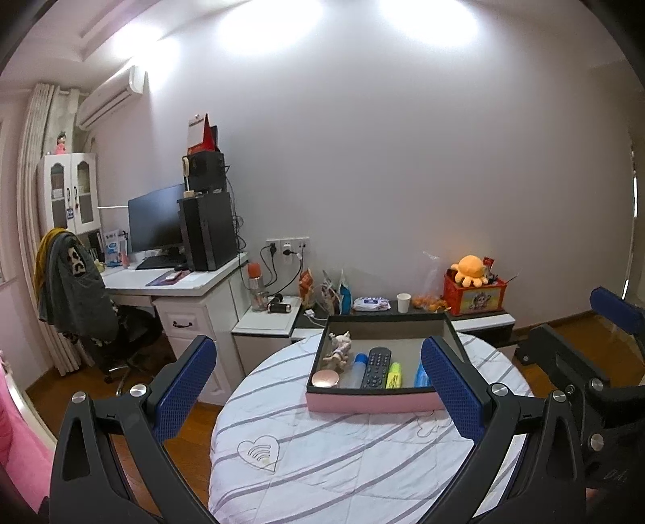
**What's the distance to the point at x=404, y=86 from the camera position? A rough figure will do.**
Estimated at 103 centimetres.

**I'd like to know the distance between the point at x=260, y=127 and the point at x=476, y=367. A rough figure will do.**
140 centimetres or so.

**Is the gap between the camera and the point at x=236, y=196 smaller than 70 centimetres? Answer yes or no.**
No.

